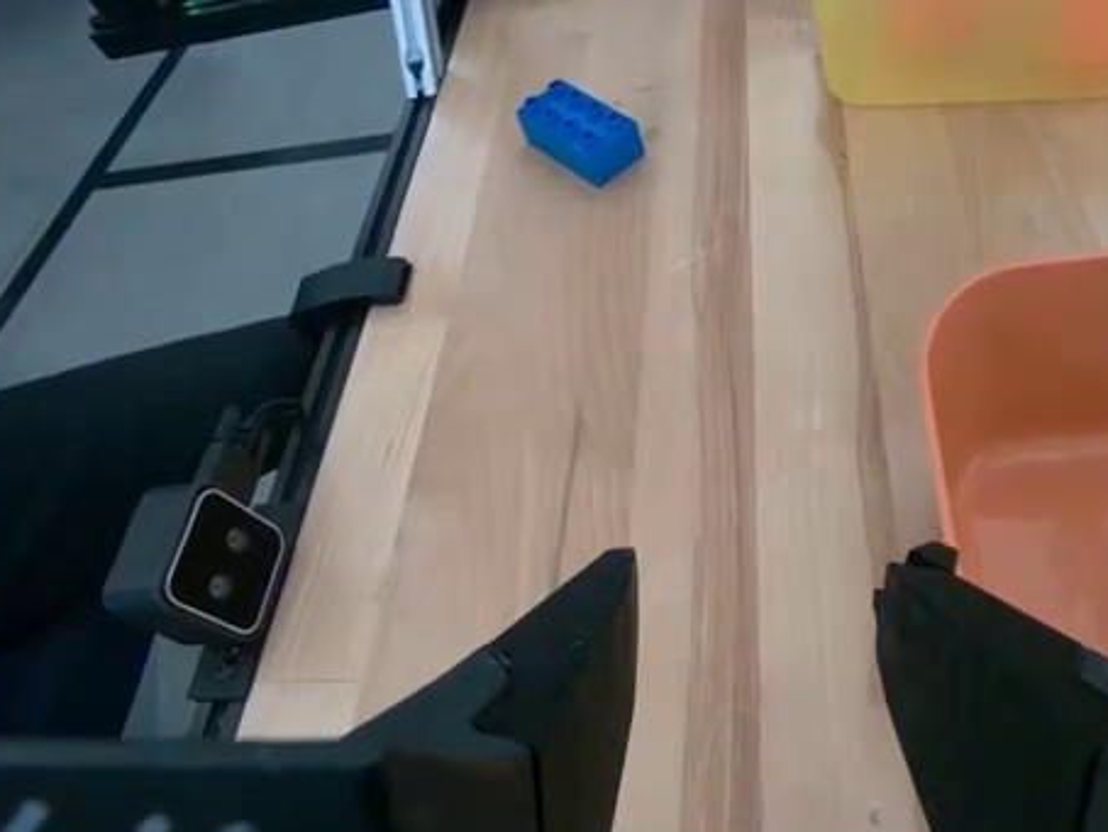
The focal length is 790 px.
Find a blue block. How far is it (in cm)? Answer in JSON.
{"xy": [577, 130], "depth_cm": 38.7}
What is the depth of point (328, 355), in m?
0.37
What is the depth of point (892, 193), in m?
0.35
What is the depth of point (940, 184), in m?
0.35
